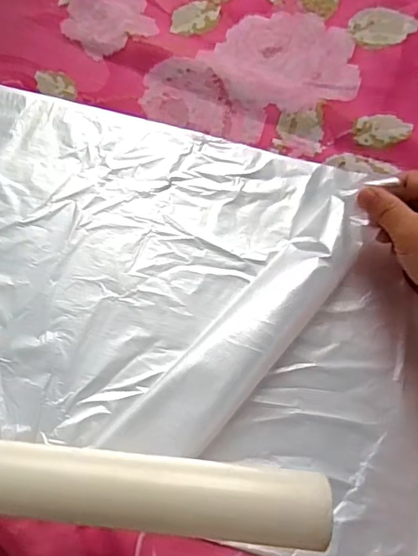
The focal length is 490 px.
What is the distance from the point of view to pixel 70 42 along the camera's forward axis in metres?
0.445

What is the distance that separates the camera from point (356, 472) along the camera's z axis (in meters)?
0.349

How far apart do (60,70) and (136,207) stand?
0.154 meters

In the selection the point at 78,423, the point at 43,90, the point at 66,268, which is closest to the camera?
the point at 78,423

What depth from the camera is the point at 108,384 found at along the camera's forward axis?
0.345 m

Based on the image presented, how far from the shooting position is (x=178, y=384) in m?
0.338

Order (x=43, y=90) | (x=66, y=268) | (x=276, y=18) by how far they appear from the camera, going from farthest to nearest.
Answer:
(x=276, y=18)
(x=43, y=90)
(x=66, y=268)

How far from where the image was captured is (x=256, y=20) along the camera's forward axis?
0.479m

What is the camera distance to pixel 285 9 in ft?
1.597

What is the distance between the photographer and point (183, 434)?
331 mm

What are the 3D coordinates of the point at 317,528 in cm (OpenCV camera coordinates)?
(5.3, 12.7, 24.5)

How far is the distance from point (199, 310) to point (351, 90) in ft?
0.803

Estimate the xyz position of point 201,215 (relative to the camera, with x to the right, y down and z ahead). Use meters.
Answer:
(-0.008, -0.049, 0.402)

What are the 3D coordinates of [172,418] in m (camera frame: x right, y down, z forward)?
(-0.026, 0.099, 0.334)

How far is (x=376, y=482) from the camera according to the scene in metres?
0.351

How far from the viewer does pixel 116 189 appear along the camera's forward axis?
40.0cm

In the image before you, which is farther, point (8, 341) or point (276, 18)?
point (276, 18)

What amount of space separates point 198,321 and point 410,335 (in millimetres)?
159

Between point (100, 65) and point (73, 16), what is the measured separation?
5.9 cm

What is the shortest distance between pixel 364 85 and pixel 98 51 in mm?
238

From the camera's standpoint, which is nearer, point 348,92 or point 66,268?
point 66,268

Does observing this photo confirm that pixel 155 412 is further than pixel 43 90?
No

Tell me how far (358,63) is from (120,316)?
1.034ft
